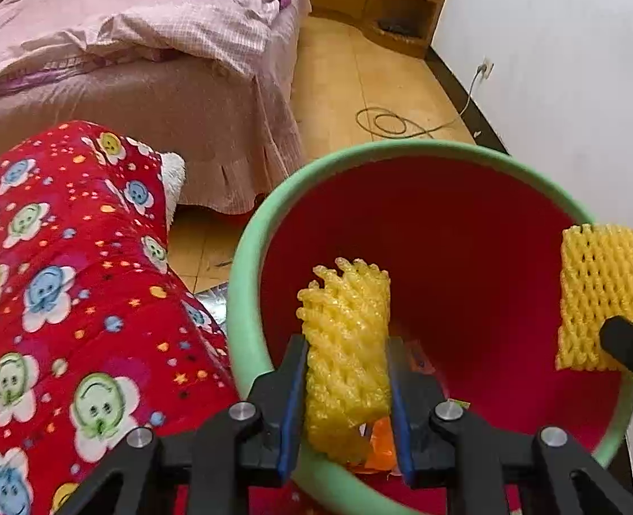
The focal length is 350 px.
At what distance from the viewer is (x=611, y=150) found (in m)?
0.641

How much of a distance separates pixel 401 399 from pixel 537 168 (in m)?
1.183

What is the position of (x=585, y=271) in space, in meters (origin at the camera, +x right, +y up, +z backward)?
(0.134, -0.007, -0.136)

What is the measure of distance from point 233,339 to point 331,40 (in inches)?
93.78

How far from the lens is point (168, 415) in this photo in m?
0.119

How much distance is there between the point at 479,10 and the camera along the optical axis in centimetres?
125.2

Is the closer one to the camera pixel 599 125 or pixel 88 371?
pixel 88 371

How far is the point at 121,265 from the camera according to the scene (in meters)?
0.160

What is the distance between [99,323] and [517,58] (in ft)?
4.851

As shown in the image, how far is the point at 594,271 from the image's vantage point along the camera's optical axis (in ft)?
0.435

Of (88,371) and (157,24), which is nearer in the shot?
(88,371)

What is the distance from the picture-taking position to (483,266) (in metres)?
0.273

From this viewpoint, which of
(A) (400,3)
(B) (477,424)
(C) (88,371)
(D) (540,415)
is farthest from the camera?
(A) (400,3)

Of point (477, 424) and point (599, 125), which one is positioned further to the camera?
point (599, 125)

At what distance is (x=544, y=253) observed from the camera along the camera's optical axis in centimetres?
22.6

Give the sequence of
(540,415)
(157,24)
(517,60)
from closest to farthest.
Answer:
(540,415), (157,24), (517,60)

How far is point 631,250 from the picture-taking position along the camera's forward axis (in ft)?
0.401

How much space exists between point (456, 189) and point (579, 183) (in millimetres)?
857

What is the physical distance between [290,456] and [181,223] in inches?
35.18

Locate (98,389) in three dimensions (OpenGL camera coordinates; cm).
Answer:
(-9.5, -5.5, -12.0)

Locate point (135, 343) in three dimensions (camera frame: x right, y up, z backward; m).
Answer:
(-0.080, -0.037, -0.135)

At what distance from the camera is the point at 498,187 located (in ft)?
0.750

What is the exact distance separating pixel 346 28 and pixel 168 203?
8.346 ft
